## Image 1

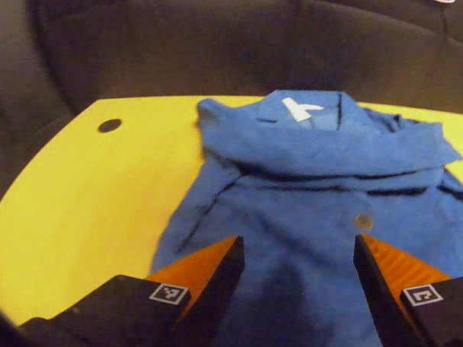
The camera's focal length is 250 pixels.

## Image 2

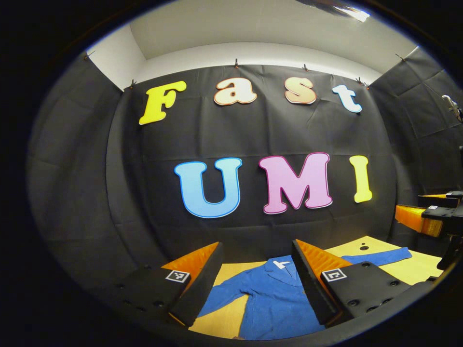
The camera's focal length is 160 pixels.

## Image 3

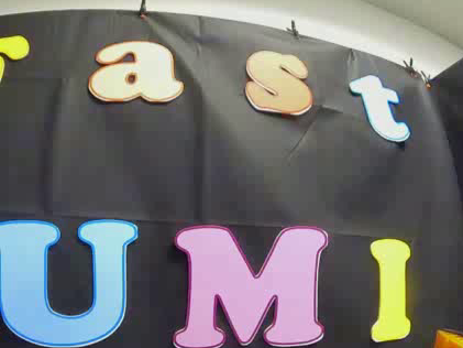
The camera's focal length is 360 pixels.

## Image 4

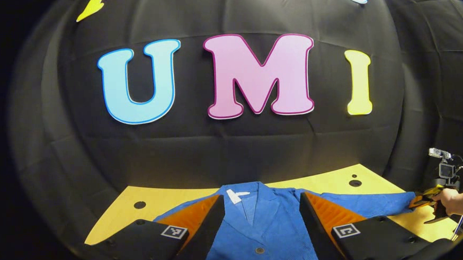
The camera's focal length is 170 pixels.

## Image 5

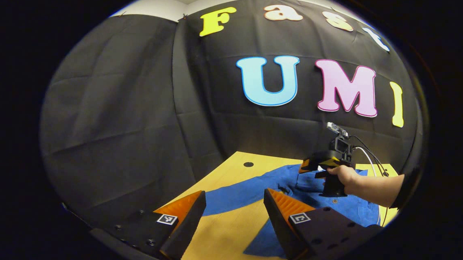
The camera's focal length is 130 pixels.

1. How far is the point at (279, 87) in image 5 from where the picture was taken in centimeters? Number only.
58.7
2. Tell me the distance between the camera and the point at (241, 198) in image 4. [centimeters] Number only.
51.8
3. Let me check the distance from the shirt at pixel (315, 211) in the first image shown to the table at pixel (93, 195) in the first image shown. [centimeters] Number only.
29.5
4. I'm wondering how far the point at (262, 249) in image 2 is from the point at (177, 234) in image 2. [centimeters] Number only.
46.8
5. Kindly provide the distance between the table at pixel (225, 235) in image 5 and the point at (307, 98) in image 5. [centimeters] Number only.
69.0
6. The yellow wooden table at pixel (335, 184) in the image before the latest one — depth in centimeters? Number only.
55.0
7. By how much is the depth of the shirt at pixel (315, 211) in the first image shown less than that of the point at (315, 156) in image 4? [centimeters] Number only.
34.7
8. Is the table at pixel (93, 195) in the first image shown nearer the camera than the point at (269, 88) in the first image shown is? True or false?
True.
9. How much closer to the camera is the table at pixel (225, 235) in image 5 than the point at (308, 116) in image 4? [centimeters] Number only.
33.4
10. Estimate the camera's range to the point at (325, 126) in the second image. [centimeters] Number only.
69.8
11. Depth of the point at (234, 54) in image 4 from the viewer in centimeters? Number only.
47.0
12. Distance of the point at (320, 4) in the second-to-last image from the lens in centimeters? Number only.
40.3
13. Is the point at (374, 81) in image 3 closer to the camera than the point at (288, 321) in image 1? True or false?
False.
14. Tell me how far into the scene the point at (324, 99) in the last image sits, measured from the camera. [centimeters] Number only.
49.7
